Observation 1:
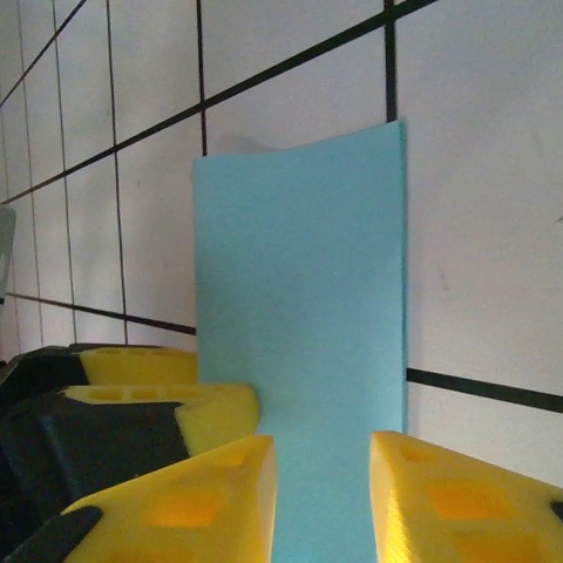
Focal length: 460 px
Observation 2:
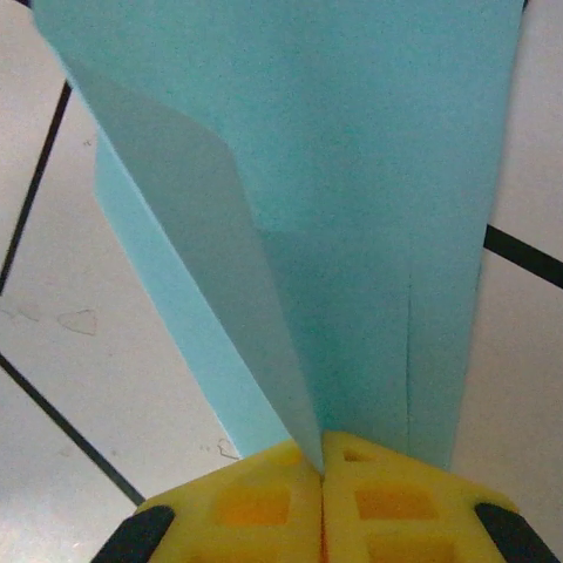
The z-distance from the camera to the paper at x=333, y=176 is 9.3 cm.
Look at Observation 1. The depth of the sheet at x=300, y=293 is 16.2 cm.
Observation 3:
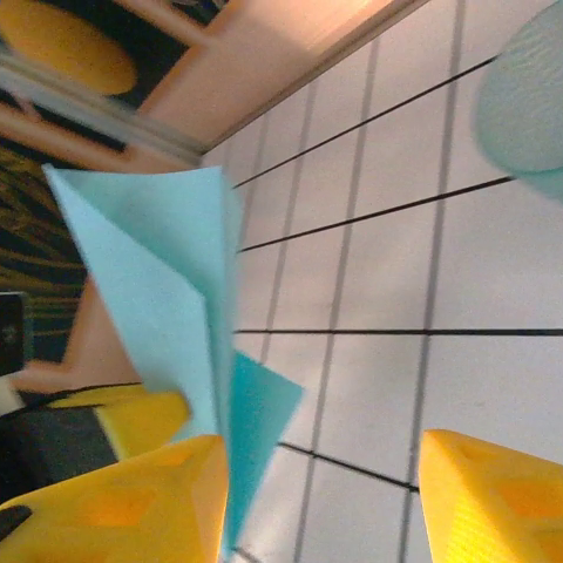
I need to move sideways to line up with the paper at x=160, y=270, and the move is 7.3 cm left.
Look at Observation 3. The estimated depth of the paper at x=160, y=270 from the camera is 21.8 cm.
